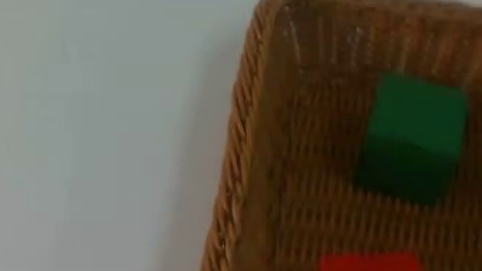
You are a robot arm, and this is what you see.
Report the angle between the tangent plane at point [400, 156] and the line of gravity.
0°
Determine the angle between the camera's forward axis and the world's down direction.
40°
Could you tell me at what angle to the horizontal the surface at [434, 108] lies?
2°
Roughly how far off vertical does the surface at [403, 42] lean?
16°
